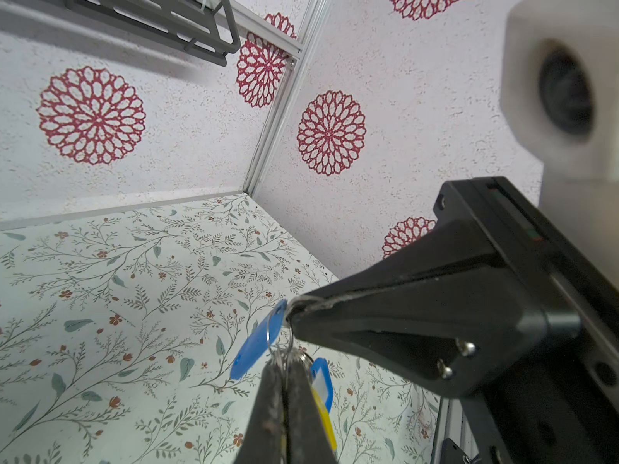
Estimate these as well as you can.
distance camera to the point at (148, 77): 462 millimeters.
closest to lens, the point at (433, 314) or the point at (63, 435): The point at (433, 314).
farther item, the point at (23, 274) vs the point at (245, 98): The point at (245, 98).
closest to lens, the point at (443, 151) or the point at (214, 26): The point at (214, 26).
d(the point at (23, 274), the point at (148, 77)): 374 millimeters.
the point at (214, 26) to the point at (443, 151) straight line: 523 millimeters.
